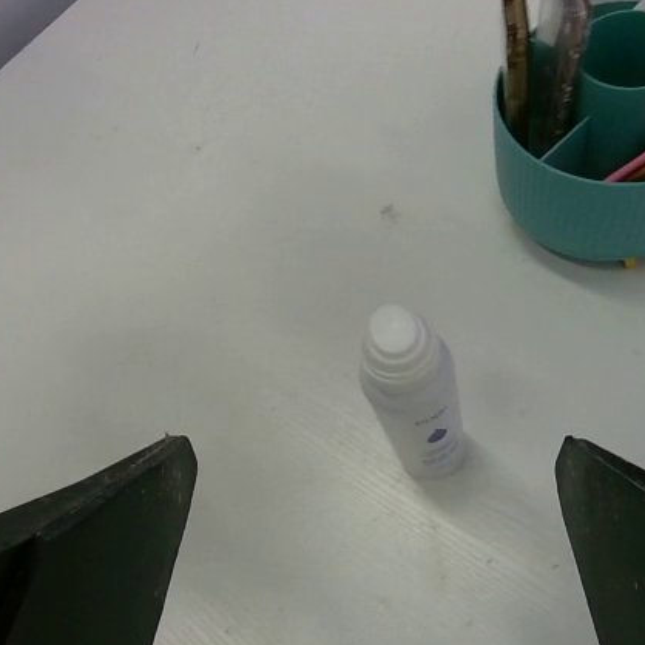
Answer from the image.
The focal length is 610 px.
which way should the gripper go, right or left, to give the white bottle more room?
=> left
Would moving the teal divided cup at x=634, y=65 left or right bring it to the horizontal centre of the image?
=> left
How does the teal divided cup compare with the white bottle in distance from the camera? Answer farther or closer.
=> farther
Which direction in the image, down or up, should the white bottle be moved toward the teal divided cup?
=> up
